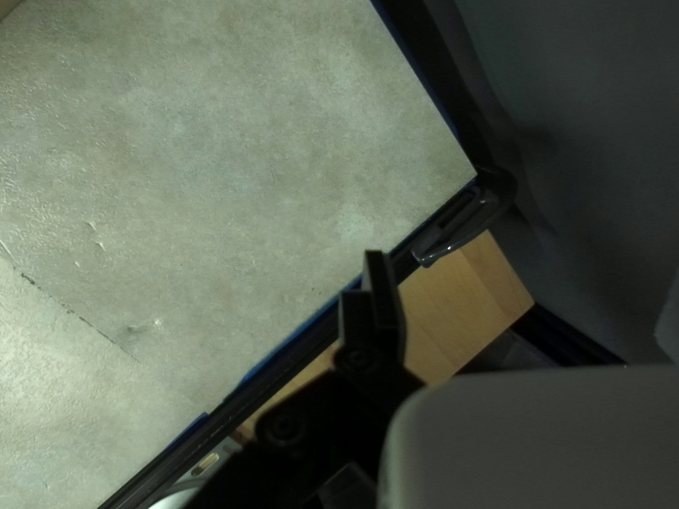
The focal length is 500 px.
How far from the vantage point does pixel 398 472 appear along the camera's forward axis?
7.1cm

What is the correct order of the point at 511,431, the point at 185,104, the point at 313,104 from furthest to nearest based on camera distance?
the point at 313,104, the point at 185,104, the point at 511,431

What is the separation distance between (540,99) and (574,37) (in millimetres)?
73

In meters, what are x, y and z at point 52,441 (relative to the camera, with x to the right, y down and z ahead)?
(-0.227, 0.148, 0.386)

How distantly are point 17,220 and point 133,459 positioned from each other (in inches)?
8.65

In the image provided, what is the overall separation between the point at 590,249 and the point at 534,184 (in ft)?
0.28

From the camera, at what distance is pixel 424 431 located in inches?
2.90

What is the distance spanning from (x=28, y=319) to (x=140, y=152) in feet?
0.48

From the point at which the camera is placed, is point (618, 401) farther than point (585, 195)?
No

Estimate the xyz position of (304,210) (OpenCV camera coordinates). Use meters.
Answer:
(-0.027, -0.034, 0.389)

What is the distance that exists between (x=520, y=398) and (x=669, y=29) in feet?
0.98

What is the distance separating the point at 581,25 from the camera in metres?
0.34

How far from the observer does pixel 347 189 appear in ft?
1.30

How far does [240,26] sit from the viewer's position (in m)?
0.33

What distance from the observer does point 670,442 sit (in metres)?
0.07

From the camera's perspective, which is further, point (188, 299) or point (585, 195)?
point (585, 195)

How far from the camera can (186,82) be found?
33.0cm

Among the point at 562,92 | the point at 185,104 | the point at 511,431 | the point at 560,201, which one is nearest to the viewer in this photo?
the point at 511,431

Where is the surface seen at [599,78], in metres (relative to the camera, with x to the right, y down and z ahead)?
(0.176, -0.120, 0.352)

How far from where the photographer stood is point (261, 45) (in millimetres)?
337

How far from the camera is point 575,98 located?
0.38 m

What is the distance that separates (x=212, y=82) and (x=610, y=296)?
453mm

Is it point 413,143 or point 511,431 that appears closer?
point 511,431
